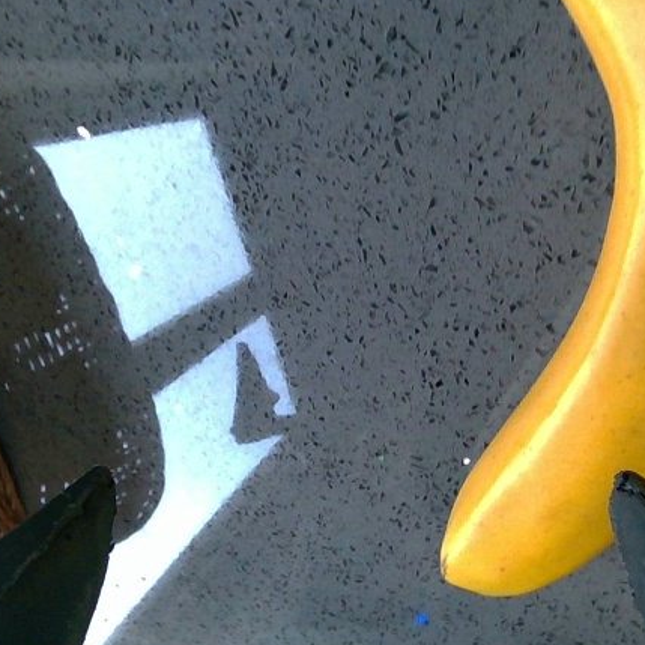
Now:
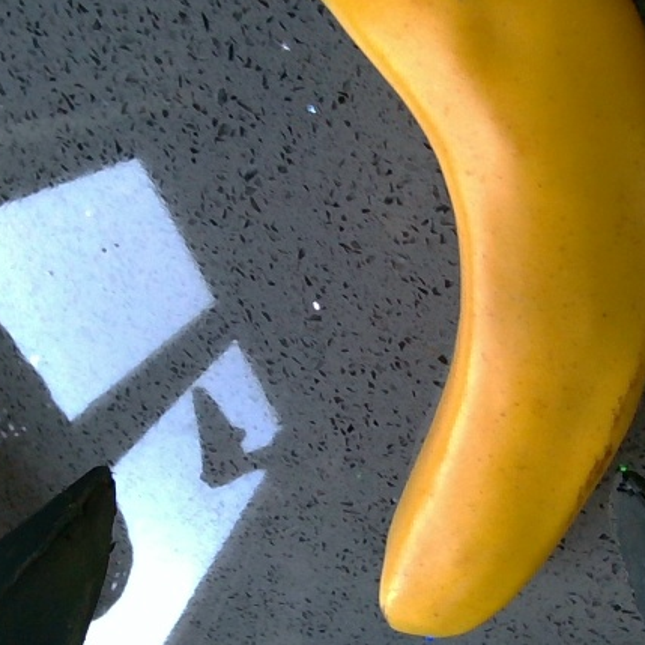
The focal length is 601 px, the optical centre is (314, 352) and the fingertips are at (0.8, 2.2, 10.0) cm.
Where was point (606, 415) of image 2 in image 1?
out of view
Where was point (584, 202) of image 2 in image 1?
out of view
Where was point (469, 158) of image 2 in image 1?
out of view
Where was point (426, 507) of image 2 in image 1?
[521, 460]
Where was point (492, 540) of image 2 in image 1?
[583, 501]
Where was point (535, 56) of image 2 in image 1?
out of view
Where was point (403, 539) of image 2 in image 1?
[486, 489]
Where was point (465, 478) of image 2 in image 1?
[572, 435]
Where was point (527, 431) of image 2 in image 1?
out of view
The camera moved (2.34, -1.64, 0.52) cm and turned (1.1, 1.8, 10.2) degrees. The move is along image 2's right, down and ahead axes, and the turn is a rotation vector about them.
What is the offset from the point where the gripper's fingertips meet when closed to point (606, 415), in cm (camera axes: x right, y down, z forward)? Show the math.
In image 1: out of view, so can't triangulate
Estimated depth ≈ 11.4 cm
Right of the camera = (x - centre x) × depth / focal length = (606 - 314) × 11.4 / 601 = 5.5 cm
Down from the camera = (y - centre y) × depth / focal length = (415 - 352) × 11.4 / 601 = 1.2 cm
From the fingertips = (right, down, depth) - fingertips = (5.5, 1.2, 11.4) - (0.8, 2.2, 10.0) = (4.7, -1.0, 1.4) cm
Between the fingers? no
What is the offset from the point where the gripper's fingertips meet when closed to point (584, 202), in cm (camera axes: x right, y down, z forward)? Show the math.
In image 1: out of view, so can't triangulate
Estimated depth ≈ 9.7 cm
Right of the camera = (x - centre x) × depth / focal length = (584 - 314) × 9.7 / 601 = 4.4 cm
Down from the camera = (y - centre y) × depth / focal length = (202 - 352) × 9.7 / 601 = -2.4 cm
From the fingertips = (right, down, depth) - fingertips = (4.4, -2.4, 9.7) - (0.8, 2.2, 10.0) = (3.6, -4.6, -0.3) cm
Between the fingers? no
